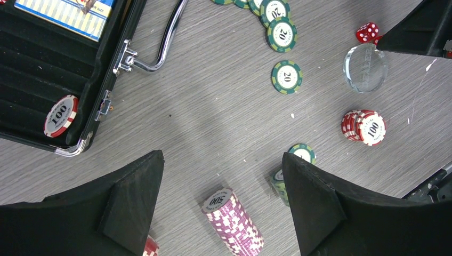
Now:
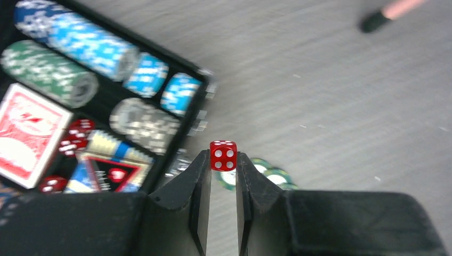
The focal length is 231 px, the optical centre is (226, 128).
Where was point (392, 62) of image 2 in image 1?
out of view
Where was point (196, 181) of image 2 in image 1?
on the gripper
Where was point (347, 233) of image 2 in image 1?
on the gripper
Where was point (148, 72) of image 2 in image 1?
out of view
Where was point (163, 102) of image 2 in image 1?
out of view
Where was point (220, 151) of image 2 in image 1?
moved
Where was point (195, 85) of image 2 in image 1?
out of view
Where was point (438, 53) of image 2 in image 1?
out of view
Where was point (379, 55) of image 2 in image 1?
out of view
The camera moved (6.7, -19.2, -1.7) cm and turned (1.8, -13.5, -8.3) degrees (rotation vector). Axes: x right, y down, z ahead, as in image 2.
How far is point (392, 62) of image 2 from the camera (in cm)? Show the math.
Same point in image 1: out of view, so can't triangulate
Estimated depth ≈ 26.1 cm
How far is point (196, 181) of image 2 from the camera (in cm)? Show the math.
Same point in image 1: it moves with the camera, so can't triangulate
Estimated depth ≈ 9.3 cm
